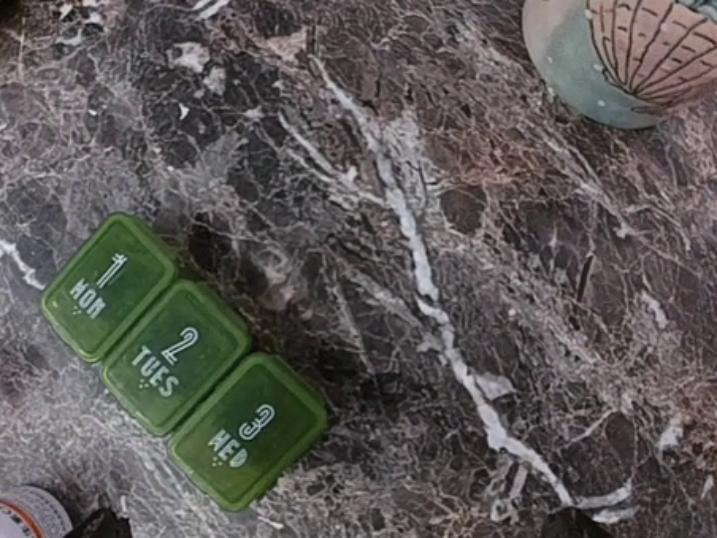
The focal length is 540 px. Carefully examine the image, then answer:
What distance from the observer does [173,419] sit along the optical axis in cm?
14.0

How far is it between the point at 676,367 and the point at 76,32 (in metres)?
0.26

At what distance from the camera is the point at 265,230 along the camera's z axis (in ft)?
0.57

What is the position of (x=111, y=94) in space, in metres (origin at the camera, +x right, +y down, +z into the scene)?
(-0.089, -0.064, 0.177)

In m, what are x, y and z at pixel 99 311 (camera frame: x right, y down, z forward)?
(-0.074, 0.012, 0.143)

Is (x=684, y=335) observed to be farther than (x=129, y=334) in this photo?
Yes

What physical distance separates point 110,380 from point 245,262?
0.186 ft

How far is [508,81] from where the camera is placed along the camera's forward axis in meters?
0.19

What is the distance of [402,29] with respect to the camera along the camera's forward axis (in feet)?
0.61

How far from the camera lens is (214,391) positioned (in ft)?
0.46

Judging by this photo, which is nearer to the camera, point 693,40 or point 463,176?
point 693,40

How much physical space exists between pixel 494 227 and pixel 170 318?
0.11m

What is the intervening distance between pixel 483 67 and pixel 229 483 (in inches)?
6.37

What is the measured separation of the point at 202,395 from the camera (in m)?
0.14

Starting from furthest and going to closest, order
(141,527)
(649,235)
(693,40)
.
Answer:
(649,235) > (141,527) > (693,40)

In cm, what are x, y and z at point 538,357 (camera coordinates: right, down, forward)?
(6.0, 2.9, 17.3)

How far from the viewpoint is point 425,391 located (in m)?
0.17

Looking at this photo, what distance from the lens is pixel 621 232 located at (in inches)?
7.13

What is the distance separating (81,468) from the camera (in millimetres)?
159

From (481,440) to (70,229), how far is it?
0.16 metres

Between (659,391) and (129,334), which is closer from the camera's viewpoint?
(129,334)

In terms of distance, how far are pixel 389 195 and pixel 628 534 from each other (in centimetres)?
15.0

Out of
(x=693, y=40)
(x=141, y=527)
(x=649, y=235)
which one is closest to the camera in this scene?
(x=693, y=40)
